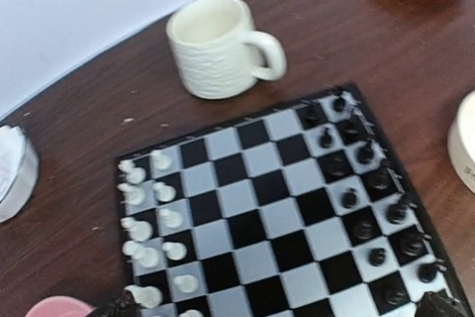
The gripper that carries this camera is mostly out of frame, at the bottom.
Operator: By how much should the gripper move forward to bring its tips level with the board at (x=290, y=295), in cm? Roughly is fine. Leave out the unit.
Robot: 11
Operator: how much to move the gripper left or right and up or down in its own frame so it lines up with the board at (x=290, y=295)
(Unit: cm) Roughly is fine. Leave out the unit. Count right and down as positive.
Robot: [1, 13]
